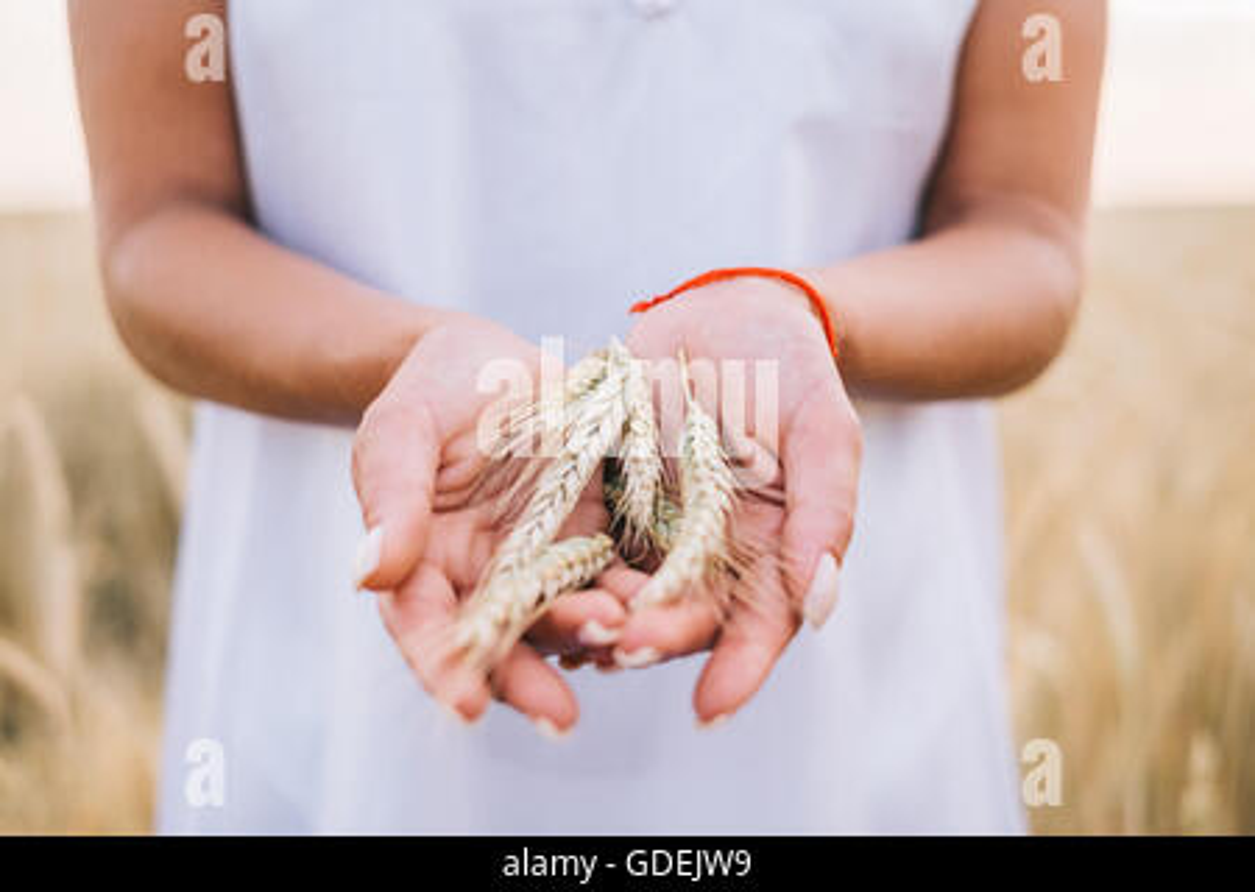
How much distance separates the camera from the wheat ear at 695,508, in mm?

559 mm.

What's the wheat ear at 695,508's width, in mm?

14 mm.

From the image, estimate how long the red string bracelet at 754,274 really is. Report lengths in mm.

63 mm.

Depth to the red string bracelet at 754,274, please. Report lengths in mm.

636 mm.

